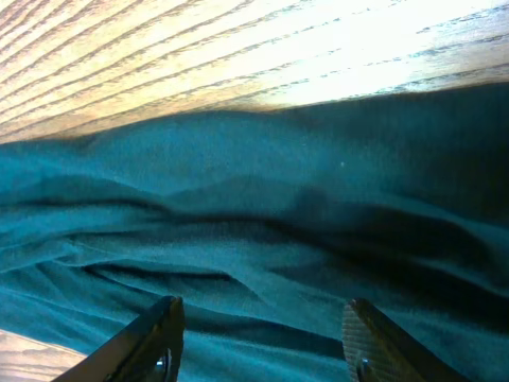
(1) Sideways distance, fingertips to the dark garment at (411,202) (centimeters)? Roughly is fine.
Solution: Right 5 centimeters
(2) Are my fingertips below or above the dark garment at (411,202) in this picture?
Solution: Below
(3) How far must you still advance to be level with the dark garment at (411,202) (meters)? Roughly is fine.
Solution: 0.04 meters
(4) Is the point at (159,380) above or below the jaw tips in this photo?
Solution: Below
